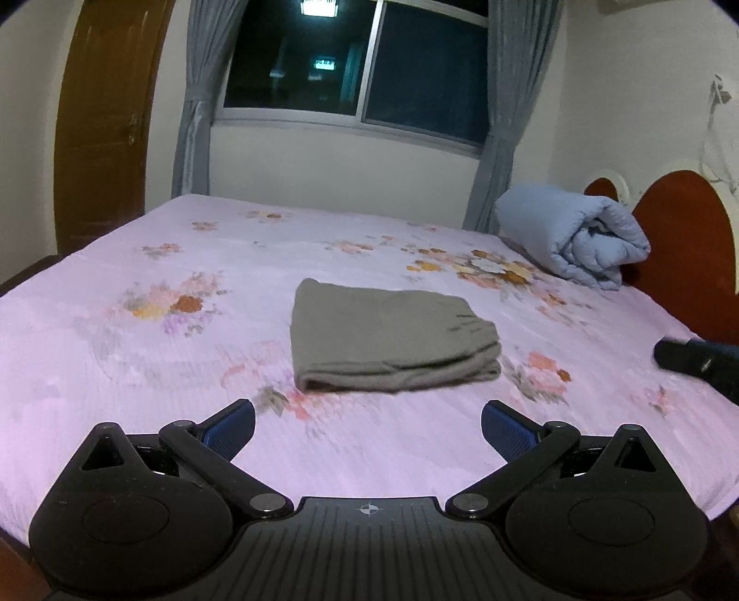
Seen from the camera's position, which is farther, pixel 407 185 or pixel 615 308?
pixel 407 185

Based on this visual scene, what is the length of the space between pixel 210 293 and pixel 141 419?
338 millimetres

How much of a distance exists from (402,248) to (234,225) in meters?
0.536

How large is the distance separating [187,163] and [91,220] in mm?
858

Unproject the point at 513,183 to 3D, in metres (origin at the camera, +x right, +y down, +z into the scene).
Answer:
(0.884, -0.841, 1.887)

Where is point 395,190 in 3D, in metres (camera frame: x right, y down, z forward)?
(0.143, -0.736, 1.865)

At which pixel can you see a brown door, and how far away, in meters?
[106,124], 1.369 meters

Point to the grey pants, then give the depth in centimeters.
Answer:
(393, 342), 44.4 centimeters

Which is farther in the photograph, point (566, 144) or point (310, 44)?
point (566, 144)

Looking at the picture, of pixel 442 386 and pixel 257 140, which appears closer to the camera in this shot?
pixel 442 386

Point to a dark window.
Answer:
[355,64]

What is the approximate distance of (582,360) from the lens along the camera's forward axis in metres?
0.568

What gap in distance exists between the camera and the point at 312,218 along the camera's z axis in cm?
124.4

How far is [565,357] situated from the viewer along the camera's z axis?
56.5cm

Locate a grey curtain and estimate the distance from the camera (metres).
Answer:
(196,96), 1.348 metres

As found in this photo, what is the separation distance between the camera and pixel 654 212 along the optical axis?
1004mm

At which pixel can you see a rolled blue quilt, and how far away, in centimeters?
[573,236], 100.5 centimeters

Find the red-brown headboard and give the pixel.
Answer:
(683,230)

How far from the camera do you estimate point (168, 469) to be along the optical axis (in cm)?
8.1

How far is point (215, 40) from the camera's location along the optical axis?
1.213 meters

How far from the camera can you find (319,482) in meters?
0.275

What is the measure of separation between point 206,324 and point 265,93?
172.3cm

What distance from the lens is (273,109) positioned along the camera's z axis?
1.619 m
